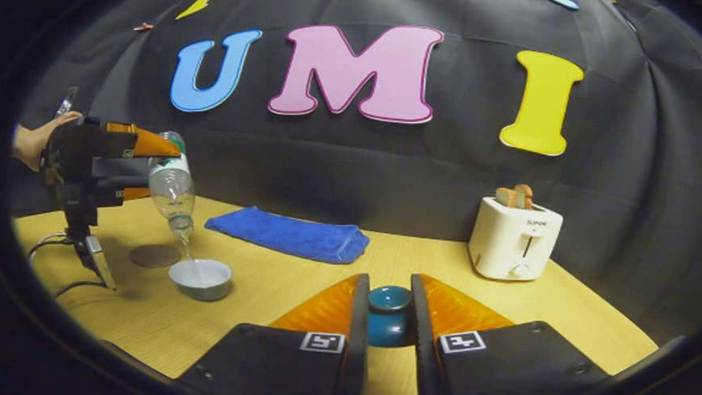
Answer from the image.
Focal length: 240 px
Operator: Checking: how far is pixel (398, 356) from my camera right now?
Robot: Approximately 18.8 centimetres.
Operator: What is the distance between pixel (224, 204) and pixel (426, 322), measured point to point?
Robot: It's about 70.4 centimetres.
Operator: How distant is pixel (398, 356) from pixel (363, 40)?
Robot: Estimated: 61.1 centimetres.
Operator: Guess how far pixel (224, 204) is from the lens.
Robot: 65.1 centimetres, roughly.
